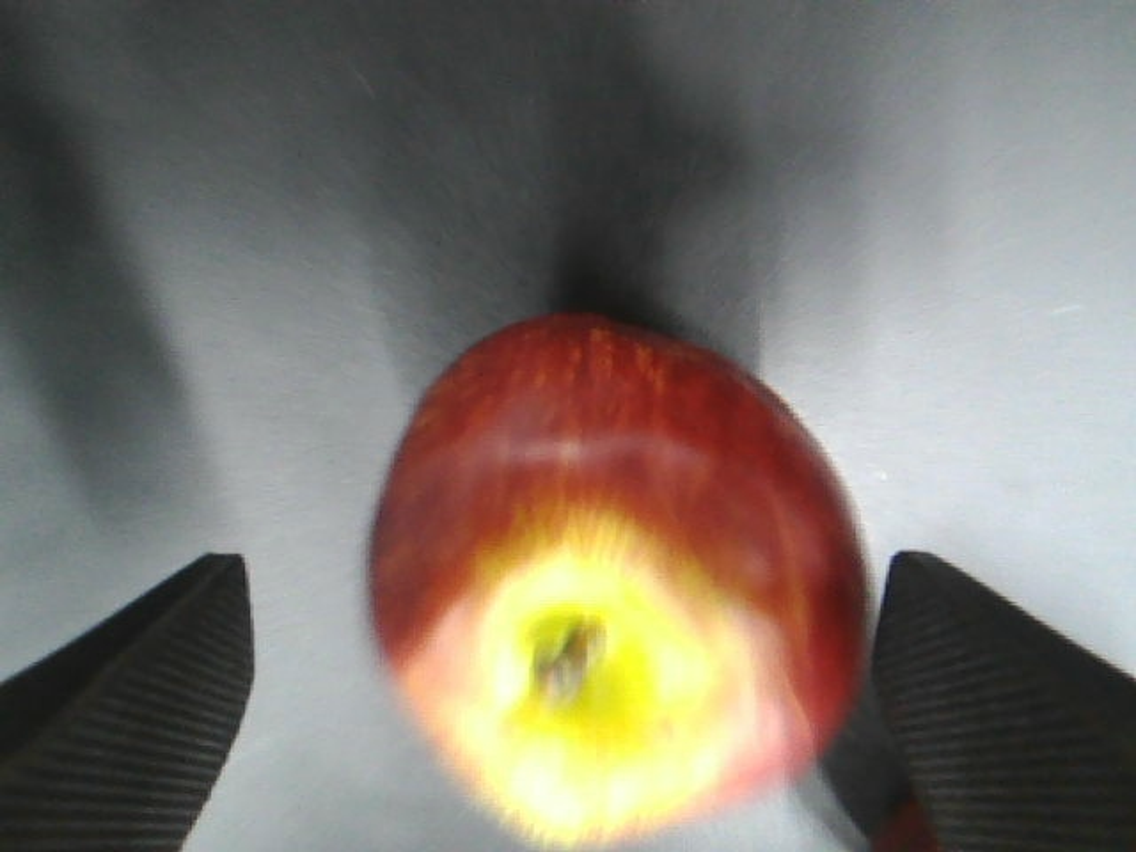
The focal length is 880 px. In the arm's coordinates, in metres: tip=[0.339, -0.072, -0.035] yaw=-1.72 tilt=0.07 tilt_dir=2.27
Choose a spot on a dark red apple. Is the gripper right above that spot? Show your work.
Dark red apple: pixel (613, 531)
Spot straight below the gripper: (567, 625)
Offset right in the image ≈ 0.006 m
Offset up in the image ≈ 0.022 m
Image right, in the arm's axes = (cos(yaw), sin(yaw)) = (cos(-1.72), sin(-1.72)) = (-0.149, -0.989)
Image up, in the arm's axes = (-sin(yaw), cos(yaw)) = (0.989, -0.149)
Move = offset right × image right + offset up × image up = 0.006 × (-0.149, -0.989) + 0.022 × (0.989, -0.149) = (0.021, -0.009) m
Goal = tip + move = (0.339, -0.072) + (0.021, -0.009) = (0.360, -0.081) m
Distance to move = √(0.021² + (-0.009)²) = 0.023 m
Lined up (within 0.02 m)? 0.023 ≥ 0.02, so no
